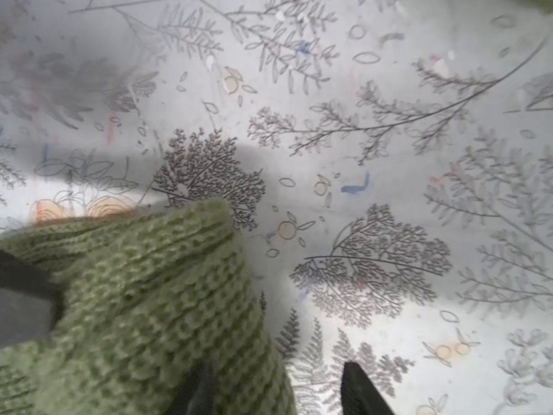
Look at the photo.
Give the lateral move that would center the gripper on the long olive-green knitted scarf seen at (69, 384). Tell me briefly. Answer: Approximately 6.6 centimetres to the left.
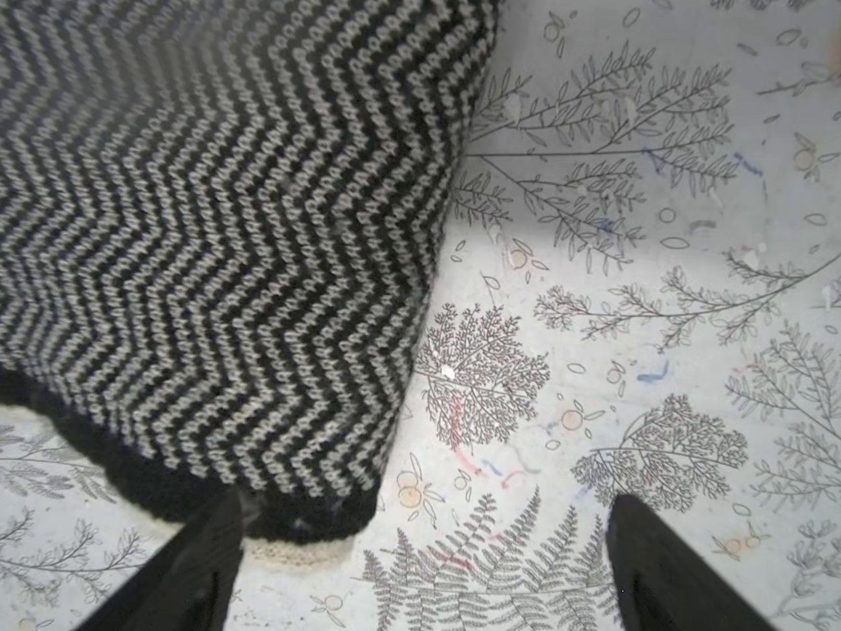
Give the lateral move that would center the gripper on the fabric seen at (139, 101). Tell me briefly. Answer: Approximately 11.8 centimetres to the left.
